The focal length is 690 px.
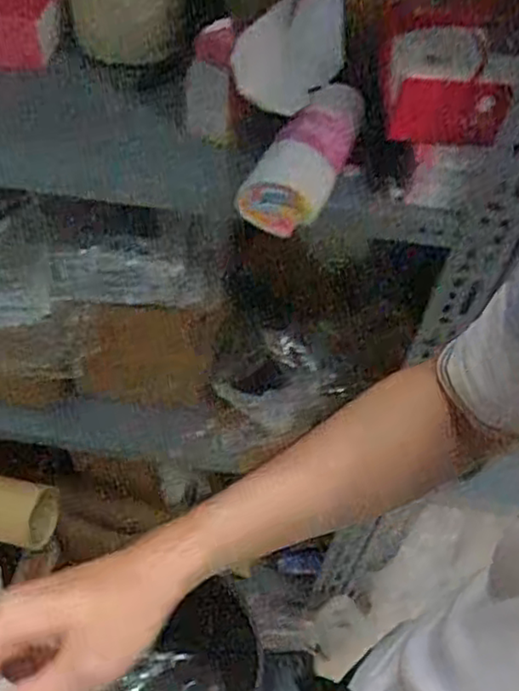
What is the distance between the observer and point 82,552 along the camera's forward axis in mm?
1033

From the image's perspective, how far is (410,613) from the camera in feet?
4.288

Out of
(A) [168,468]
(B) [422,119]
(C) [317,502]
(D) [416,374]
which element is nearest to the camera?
(C) [317,502]

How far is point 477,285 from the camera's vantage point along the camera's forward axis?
72.8cm

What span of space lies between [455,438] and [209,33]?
1.439 ft

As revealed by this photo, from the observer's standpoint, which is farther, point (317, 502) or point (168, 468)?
point (168, 468)

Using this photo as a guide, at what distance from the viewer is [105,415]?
1054 millimetres

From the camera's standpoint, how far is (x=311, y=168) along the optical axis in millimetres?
661

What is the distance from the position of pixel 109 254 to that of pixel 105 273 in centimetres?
3.2

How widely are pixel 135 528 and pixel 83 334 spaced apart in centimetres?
33.1

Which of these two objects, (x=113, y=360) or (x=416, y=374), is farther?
(x=113, y=360)

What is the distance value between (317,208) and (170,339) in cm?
42.1

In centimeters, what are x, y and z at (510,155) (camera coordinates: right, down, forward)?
(21.3, -15.9, 61.7)

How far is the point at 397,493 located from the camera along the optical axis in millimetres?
463

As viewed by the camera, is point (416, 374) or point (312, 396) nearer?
point (416, 374)

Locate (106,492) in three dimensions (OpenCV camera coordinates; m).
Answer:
(-0.241, 0.232, 1.054)

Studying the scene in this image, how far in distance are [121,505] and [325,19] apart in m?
0.724

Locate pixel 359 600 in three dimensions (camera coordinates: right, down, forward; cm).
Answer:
(20.6, 52.5, 137.2)

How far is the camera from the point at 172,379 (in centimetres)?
106.6

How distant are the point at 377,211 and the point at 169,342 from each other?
0.425m

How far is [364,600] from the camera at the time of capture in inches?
53.85

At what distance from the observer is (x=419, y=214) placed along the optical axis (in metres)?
0.692

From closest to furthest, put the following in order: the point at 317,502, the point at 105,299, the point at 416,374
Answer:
the point at 317,502
the point at 416,374
the point at 105,299
